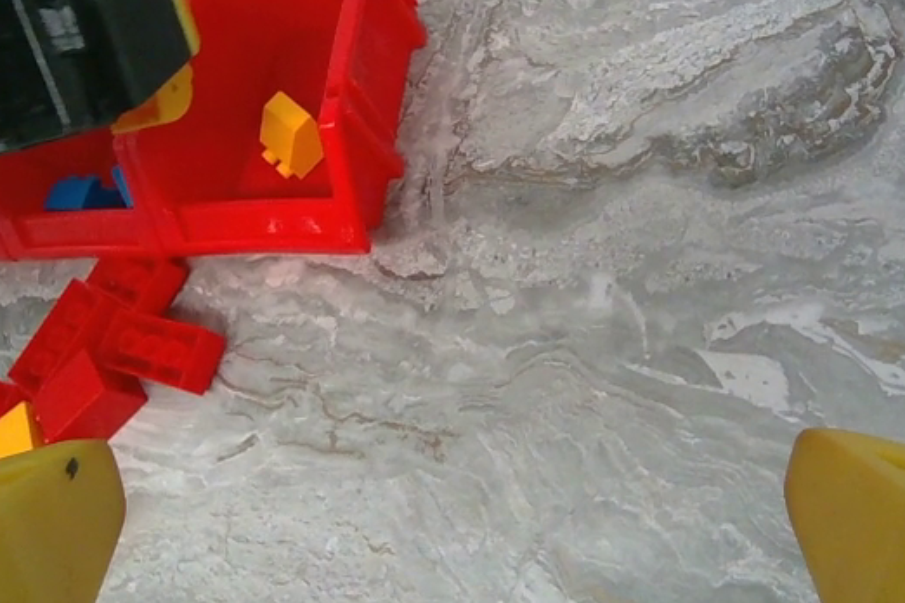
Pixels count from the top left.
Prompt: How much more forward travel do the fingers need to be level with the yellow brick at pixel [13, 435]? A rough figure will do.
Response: That'd be 194 mm.

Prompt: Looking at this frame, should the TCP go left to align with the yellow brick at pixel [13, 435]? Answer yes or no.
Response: Yes.

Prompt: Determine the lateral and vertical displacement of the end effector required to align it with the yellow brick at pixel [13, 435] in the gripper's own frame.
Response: Move 224 mm left and 179 mm down.

